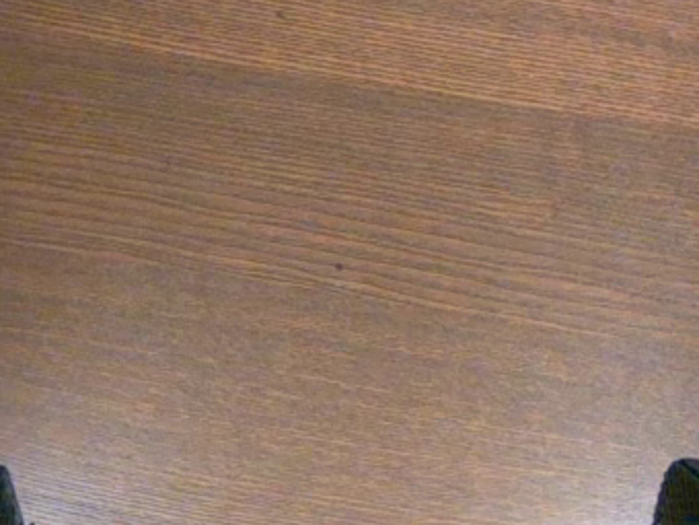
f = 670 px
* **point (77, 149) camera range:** 33.7 centimetres.
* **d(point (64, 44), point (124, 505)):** 23.7 centimetres.
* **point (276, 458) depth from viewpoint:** 33.6 centimetres.
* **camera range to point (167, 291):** 33.7 centimetres.
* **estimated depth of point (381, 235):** 33.0 centimetres.
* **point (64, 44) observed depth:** 33.7 centimetres.
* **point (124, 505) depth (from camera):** 34.1 centimetres.
